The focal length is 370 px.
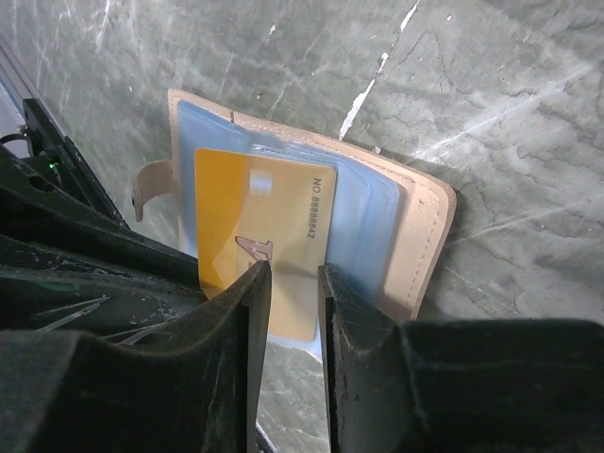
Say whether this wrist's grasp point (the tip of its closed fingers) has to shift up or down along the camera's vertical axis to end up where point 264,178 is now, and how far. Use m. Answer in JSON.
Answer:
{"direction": "up", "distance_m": 0.034}

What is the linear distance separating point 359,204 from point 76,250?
0.112 m

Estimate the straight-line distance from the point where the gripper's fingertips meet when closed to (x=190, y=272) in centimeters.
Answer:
5.1

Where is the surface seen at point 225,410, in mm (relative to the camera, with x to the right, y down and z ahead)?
(-15, 34, 68)

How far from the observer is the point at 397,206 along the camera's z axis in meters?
0.121

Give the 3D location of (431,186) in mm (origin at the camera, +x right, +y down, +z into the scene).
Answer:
(37, -11, 112)

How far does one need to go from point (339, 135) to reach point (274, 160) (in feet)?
0.084

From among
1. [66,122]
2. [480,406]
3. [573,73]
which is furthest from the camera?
[66,122]

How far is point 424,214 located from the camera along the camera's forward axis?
11.5 centimetres

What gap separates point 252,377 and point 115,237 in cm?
9.1

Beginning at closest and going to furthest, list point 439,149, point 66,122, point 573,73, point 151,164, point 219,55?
point 573,73 < point 439,149 < point 219,55 < point 151,164 < point 66,122

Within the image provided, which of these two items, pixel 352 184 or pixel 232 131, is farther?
pixel 232 131

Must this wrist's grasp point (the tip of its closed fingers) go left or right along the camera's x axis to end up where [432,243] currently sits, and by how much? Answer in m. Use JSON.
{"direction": "right", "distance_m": 0.042}

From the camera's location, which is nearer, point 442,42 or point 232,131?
point 442,42

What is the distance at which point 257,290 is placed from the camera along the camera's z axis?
0.369ft

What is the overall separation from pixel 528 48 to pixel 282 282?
117mm

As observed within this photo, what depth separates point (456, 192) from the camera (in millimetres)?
110

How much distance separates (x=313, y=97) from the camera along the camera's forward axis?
136mm

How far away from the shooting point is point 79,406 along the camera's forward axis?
3.1 centimetres

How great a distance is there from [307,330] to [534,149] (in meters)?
0.117

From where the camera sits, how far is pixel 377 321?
8.5 cm

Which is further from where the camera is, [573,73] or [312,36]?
[312,36]

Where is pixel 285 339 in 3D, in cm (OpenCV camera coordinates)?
(-1.1, 5.5, 17.7)

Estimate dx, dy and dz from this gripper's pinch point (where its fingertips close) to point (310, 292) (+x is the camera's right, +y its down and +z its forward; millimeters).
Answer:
(3, 12, 9)

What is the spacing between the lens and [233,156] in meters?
0.136

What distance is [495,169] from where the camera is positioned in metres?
0.101

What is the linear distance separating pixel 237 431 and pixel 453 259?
0.079m
